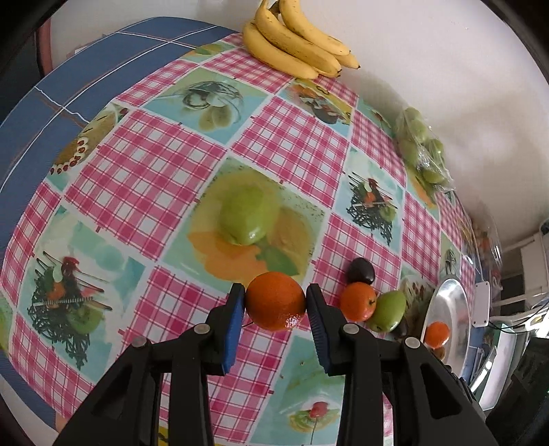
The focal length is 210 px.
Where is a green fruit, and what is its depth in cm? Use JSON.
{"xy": [387, 315], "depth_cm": 16.9}
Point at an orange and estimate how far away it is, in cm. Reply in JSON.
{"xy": [275, 299], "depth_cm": 10.8}
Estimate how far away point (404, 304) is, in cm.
18.1
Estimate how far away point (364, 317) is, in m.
0.166
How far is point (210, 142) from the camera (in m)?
0.185
